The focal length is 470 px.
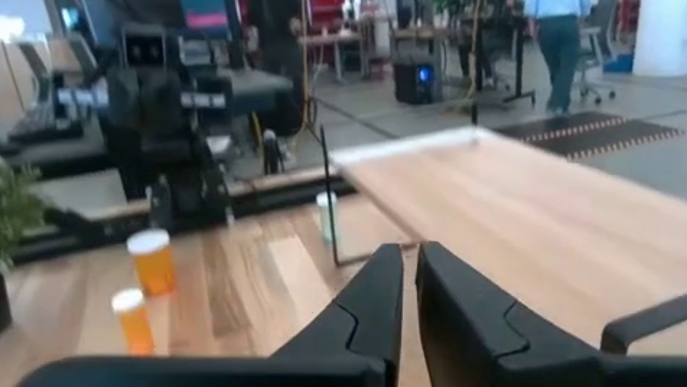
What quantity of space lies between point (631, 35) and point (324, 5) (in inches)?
132.63

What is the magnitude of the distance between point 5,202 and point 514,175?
1.645 feet

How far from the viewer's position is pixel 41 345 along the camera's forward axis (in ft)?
1.627

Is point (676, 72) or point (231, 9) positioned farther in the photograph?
point (676, 72)

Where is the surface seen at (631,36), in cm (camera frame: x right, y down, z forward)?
(316.6, -172.2, 490.8)

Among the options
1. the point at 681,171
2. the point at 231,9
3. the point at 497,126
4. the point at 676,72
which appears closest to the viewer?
the point at 231,9

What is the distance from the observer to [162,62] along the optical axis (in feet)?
1.825

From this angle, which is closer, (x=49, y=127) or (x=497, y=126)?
(x=49, y=127)

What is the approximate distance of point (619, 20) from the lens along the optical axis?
193.60 inches

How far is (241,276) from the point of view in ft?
1.934

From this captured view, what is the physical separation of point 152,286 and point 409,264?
20.99 inches

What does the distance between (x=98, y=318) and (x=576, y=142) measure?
151.89 inches

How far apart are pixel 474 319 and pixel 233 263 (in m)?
0.584

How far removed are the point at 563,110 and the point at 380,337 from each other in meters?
4.837

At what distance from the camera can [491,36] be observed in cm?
479.2

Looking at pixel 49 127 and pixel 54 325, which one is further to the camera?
pixel 49 127

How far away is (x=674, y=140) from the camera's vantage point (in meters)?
3.516

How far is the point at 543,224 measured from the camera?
0.325m

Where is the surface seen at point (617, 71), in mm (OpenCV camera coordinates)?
(3108, -1385, 5096)

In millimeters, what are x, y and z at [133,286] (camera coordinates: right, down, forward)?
(-258, 115, 589)

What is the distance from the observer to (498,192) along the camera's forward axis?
38.5 cm

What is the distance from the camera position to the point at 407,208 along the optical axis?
375mm

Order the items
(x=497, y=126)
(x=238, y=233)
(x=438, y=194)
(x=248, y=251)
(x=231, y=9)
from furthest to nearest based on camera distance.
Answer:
(x=497, y=126), (x=231, y=9), (x=238, y=233), (x=248, y=251), (x=438, y=194)
